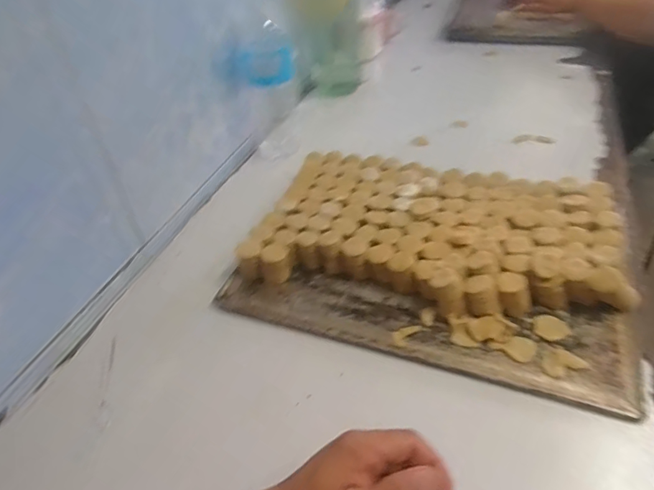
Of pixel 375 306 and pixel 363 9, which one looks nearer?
pixel 375 306

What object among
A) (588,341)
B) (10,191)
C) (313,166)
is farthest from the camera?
(313,166)

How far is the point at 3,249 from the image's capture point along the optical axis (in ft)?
1.383

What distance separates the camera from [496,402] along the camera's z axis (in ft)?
1.422

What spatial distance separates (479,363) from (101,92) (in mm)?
500

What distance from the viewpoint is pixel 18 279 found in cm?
44.8

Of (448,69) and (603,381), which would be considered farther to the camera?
(448,69)

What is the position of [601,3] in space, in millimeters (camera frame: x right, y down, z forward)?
(611, -538, 1021)

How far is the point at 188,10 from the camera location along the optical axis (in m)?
0.626

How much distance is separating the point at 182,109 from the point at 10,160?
0.912ft

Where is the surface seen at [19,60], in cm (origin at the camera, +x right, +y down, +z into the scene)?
(-27.3, -16.4, 40.3)

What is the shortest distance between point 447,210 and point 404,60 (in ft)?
2.045

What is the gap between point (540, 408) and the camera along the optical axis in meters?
0.425

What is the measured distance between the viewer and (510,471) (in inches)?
15.41

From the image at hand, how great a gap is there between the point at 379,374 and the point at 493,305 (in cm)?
14.8

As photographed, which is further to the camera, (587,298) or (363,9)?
(363,9)

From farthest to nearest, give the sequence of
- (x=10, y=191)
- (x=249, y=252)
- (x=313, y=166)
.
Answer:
(x=313, y=166), (x=249, y=252), (x=10, y=191)

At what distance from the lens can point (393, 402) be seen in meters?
0.443

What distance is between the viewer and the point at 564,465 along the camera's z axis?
0.387 metres

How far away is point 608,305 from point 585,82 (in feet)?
1.976

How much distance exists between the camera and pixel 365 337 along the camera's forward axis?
19.56 inches

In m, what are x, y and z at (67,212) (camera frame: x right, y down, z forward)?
(-0.279, -0.035, 0.489)

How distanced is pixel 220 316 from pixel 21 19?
349mm
